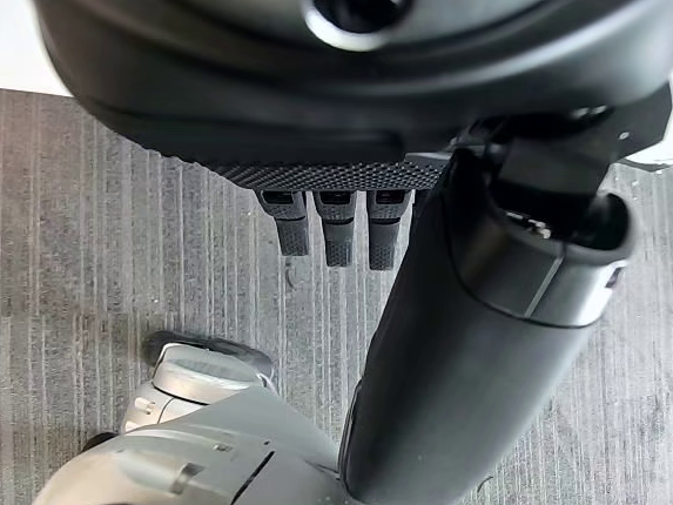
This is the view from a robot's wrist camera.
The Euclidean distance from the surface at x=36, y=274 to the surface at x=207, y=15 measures 69.7 cm.
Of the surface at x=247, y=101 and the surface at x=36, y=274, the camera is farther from the surface at x=36, y=274.
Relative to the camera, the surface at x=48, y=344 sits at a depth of 57.7 cm.
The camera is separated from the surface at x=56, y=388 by 58.2 cm.
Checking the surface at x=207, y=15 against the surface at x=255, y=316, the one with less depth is the surface at x=207, y=15.
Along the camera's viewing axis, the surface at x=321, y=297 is 62.3 cm out.
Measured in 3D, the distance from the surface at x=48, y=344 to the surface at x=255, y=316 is 30.1 cm.
